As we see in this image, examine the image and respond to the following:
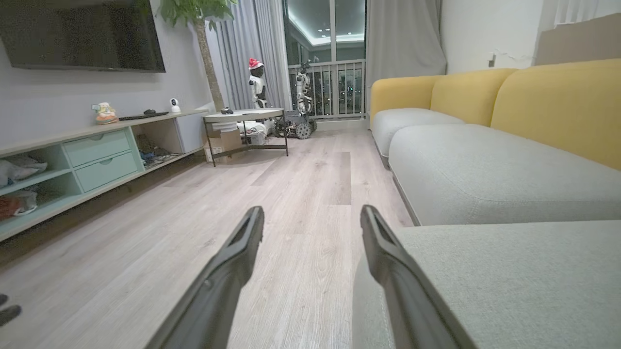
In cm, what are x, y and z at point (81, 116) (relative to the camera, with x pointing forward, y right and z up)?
(164.3, -159.2, 40.6)

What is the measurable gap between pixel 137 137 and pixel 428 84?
290.3cm

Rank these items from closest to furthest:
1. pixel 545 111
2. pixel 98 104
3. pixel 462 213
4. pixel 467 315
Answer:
pixel 467 315 → pixel 462 213 → pixel 545 111 → pixel 98 104

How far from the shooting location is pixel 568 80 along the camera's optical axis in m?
0.943

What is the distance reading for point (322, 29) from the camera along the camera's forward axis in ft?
12.335

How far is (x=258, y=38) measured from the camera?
359.4 centimetres

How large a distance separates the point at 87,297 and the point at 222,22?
3733 mm

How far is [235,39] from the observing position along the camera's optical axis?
11.696ft

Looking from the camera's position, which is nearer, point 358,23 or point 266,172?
point 266,172

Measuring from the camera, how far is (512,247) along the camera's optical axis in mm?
395

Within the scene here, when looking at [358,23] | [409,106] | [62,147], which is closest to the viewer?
[62,147]

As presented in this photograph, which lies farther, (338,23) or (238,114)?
(338,23)

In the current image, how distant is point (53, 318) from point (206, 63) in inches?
104.72

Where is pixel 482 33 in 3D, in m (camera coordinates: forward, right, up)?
(2.178, 1.593, 1.300)

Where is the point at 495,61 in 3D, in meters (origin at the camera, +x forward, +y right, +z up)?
(1.988, 1.556, 0.943)

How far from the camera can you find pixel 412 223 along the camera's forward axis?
1148 millimetres

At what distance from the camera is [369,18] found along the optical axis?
10.943 ft

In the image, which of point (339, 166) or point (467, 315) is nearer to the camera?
point (467, 315)

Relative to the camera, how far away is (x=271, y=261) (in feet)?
3.182

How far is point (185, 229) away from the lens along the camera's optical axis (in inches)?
49.64

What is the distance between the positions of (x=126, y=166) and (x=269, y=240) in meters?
1.225

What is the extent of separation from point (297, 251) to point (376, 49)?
332.9 centimetres

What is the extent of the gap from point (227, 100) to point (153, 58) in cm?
144.4
